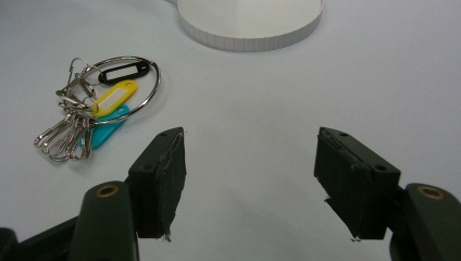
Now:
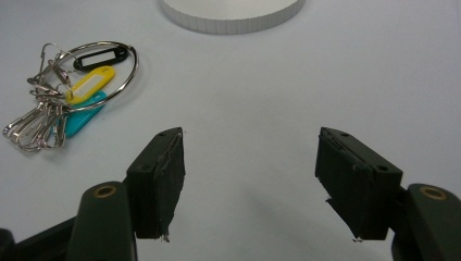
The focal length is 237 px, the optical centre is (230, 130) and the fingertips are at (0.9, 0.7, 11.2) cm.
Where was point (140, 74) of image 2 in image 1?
[161, 90]
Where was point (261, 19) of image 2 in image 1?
[278, 38]
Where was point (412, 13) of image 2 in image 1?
[426, 32]
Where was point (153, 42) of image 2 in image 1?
[174, 58]
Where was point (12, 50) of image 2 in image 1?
[42, 63]
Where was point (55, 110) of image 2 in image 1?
[83, 122]
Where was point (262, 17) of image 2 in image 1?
[279, 37]
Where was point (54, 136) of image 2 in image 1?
[82, 148]
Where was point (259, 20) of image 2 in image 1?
[276, 39]
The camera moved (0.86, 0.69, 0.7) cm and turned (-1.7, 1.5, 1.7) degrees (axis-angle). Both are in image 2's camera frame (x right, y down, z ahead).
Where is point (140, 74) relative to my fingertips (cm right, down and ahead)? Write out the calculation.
In image 1: (161, 90)
Lens distortion: small
With the camera's turn undone = (161, 90) rotated by (1.7, -1.5, -1.7) degrees = (153, 85)
Parallax in x = 153 - 140 = 13 px
Pixels from centre = 153 - 230 = -77 px
Depth = (focal length × move right - pixels from centre × move ahead) / parallax = (237 × 0.86 - (-77) × 0.7) / 13 = (203.82 - (-53.9)) / 13 = 257.72 / 13 = 19.8 cm
Right of the camera = (x - centre x) × depth / focal length = (140 - 230) × 19.8 / 237 = -7.5 cm
Down from the camera = (y - centre y) × depth / focal length = (74 - 130) × 19.8 / 237 = -4.7 cm
Offset = (right, down, depth) - fingertips = (-7.5, -4.7, 19.8) - (0.9, 0.7, 11.2) = (-8.4, -5.4, 8.6) cm
Between the fingers? no
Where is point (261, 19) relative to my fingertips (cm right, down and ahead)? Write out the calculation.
In image 1: (278, 38)
Lens distortion: small
With the camera's turn undone = (278, 38) rotated by (1.7, -1.5, -1.7) degrees = (269, 29)
Parallax in y = 29 - 19 = 10 px
Pixels from centre = 29 - 130 = -101 px
Depth = (focal length × move down - pixels from centre × move ahead) / parallax = (237 × 0.69 - (-101) × 0.7) / 10 = (163.53 - (-70.7)) / 10 = 234.23 / 10 = 23.4 cm
Right of the camera = (x - centre x) × depth / focal length = (261 - 230) × 23.4 / 237 = 3.1 cm
Down from the camera = (y - centre y) × depth / focal length = (19 - 130) × 23.4 / 237 = -11.0 cm
Offset = (right, down, depth) - fingertips = (3.1, -11.0, 23.4) - (0.9, 0.7, 11.2) = (2.2, -11.7, 12.2) cm
Between the fingers? no
